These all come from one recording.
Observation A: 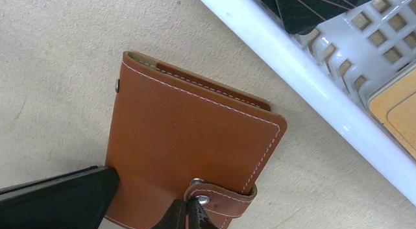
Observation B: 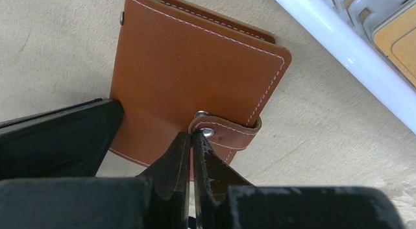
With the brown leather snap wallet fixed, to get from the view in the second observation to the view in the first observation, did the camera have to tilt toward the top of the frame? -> Yes.
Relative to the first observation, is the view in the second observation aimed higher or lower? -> Lower.
